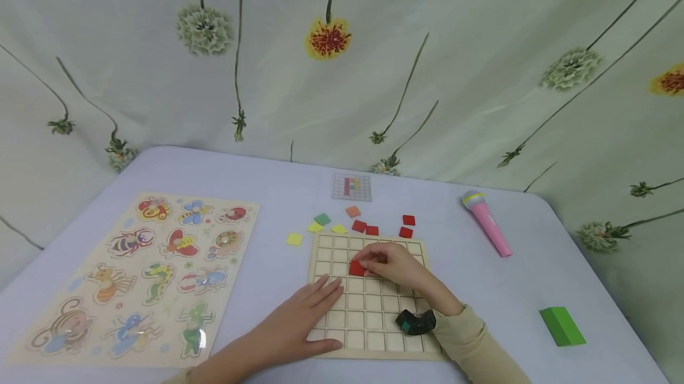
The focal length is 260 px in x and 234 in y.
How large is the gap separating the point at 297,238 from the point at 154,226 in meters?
0.247

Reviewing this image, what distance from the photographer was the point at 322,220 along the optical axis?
524 mm

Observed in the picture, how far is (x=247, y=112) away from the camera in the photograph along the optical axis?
0.541 m

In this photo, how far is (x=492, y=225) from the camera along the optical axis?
0.559 meters

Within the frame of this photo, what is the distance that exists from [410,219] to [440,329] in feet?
0.814

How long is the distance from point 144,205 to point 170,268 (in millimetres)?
159

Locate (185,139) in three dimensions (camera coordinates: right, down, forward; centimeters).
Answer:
(-38.5, -13.3, 58.7)

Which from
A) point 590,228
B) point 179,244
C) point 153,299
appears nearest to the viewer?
point 153,299

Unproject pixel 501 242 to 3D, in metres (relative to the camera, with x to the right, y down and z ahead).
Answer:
(0.306, 0.116, 0.538)

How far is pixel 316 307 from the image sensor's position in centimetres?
37.1

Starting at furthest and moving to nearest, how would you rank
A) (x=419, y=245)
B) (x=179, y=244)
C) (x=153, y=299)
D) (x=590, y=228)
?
(x=590, y=228) > (x=419, y=245) > (x=179, y=244) > (x=153, y=299)

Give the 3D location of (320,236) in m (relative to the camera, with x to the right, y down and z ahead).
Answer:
(-0.066, 0.095, 0.496)

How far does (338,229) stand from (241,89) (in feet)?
1.189

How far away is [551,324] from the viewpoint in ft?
1.439

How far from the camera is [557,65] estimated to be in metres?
0.449

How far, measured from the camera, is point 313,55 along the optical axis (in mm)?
421

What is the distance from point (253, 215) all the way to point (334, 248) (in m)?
0.174

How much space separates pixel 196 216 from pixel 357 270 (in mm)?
316

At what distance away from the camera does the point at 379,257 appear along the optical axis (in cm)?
46.3

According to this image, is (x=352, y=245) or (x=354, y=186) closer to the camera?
(x=352, y=245)

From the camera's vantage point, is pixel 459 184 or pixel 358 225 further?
pixel 459 184

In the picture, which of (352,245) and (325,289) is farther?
(352,245)

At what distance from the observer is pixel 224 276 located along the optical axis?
41.1 cm
